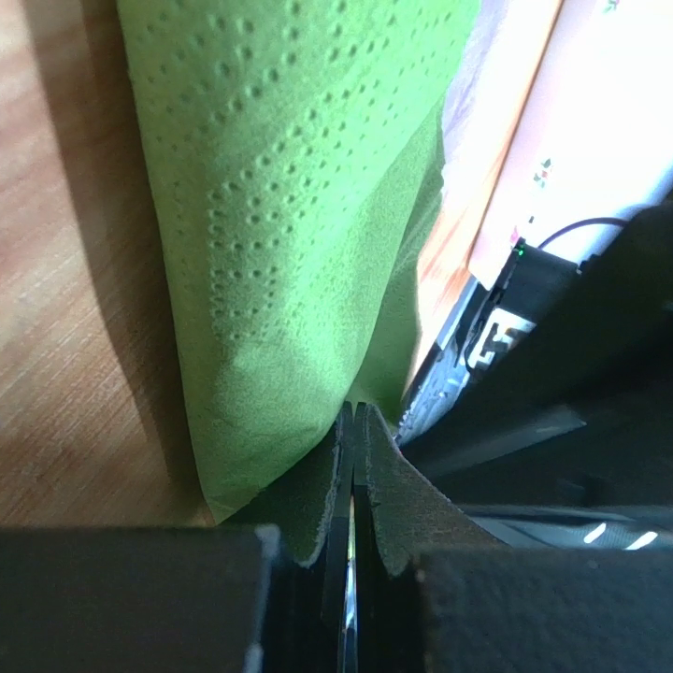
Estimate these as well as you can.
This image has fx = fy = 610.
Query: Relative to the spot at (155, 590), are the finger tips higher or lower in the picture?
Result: The finger tips are higher in the picture.
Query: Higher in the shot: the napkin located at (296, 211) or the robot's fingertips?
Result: The napkin located at (296, 211) is higher in the shot.
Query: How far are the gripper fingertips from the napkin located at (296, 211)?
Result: Looks like 0.094 m.
